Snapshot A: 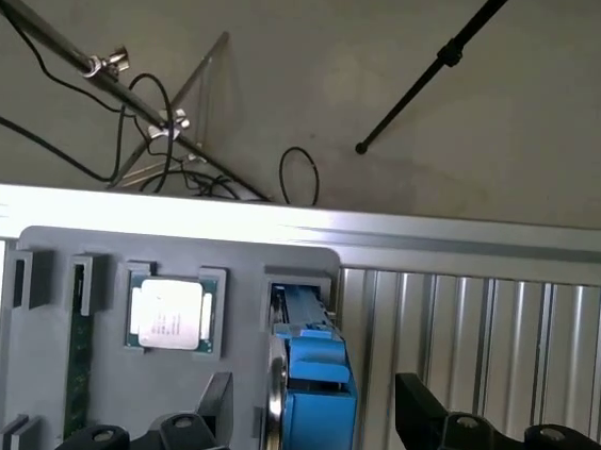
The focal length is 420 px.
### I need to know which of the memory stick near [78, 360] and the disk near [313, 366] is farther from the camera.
The memory stick.

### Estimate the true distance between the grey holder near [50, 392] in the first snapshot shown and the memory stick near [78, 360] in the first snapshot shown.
About 3.8 centimetres.

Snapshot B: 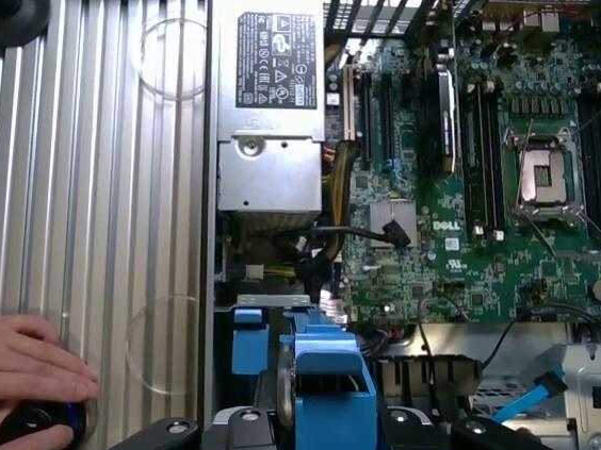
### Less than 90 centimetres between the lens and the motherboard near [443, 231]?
Yes.

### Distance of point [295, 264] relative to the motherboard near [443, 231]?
About 16.8 centimetres.

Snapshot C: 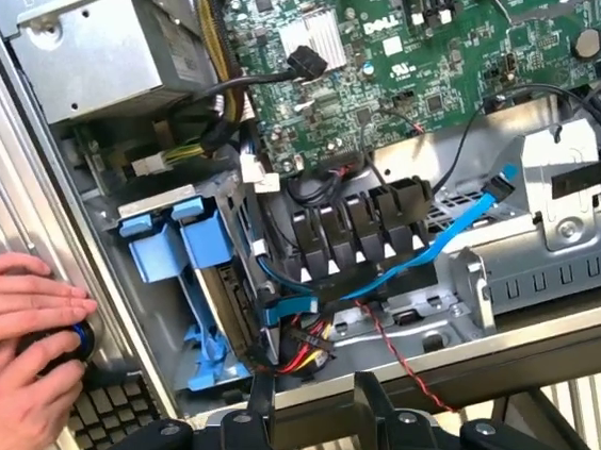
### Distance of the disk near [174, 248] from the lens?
About 24.0 centimetres.

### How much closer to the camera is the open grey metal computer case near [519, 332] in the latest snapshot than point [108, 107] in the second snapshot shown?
18.6 centimetres.

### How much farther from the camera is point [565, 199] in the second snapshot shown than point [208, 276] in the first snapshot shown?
16.5 centimetres.

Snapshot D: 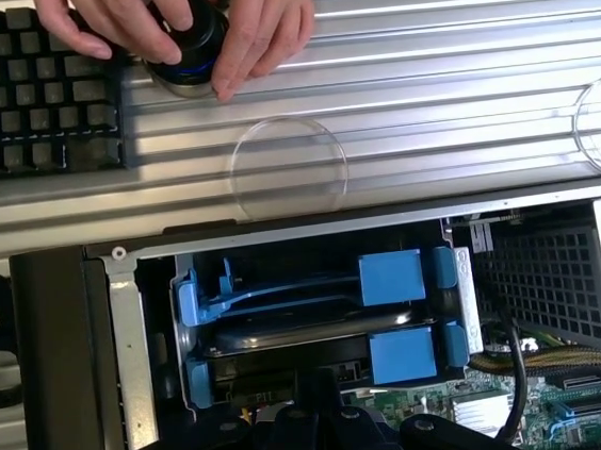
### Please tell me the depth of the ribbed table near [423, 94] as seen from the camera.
About 35.5 centimetres.

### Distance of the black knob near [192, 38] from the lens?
About 28.0 centimetres.

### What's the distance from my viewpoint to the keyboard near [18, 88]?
About 28.4 centimetres.

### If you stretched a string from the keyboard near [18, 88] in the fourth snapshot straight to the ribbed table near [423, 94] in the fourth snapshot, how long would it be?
About 31.0 centimetres.

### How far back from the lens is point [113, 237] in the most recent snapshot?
About 31.6 centimetres.

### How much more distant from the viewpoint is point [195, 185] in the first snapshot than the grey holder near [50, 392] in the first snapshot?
About 79.4 centimetres.

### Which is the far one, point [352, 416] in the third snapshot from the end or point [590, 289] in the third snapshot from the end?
Point [590, 289] in the third snapshot from the end.

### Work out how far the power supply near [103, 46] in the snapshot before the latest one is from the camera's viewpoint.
About 19.6 centimetres.

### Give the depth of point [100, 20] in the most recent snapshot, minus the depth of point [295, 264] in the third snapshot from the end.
-8.0 centimetres.

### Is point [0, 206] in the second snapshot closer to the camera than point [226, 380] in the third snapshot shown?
No.

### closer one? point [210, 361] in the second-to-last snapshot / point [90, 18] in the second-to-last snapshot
Point [90, 18] in the second-to-last snapshot.

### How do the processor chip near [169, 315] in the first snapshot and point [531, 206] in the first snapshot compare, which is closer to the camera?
The processor chip near [169, 315] in the first snapshot.

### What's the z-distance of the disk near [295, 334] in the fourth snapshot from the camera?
About 17.4 centimetres.

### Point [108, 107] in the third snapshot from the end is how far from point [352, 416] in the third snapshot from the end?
About 42.3 centimetres.

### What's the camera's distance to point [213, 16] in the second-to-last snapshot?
About 25.2 centimetres.

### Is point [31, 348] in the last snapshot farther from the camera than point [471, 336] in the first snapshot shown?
No.

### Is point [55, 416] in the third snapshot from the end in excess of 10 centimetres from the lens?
Yes.

